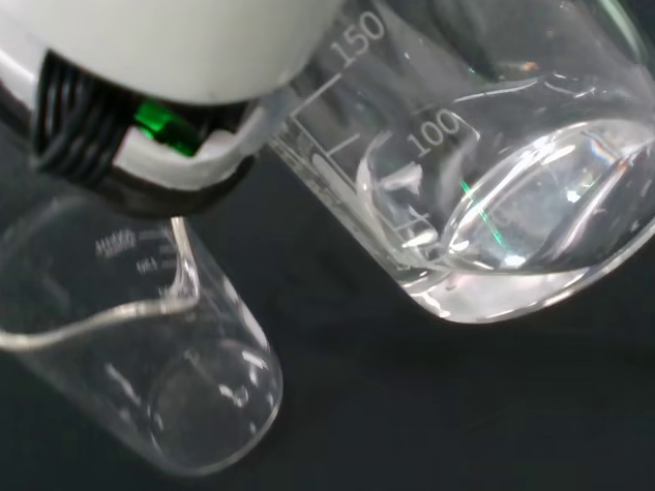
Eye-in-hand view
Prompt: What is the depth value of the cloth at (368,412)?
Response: Roughly 24.2 centimeters.

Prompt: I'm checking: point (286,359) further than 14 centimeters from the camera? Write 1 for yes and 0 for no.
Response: 1

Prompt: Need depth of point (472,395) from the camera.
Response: The depth is 23.5 centimeters.

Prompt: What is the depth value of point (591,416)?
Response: About 21.8 centimeters.

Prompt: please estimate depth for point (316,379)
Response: I'd estimate 25.8 centimeters.

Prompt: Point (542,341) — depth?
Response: That's 24.1 centimeters.

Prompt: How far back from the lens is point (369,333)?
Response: I'd say 26.5 centimeters.

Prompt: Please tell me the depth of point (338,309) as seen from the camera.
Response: Around 27.8 centimeters.

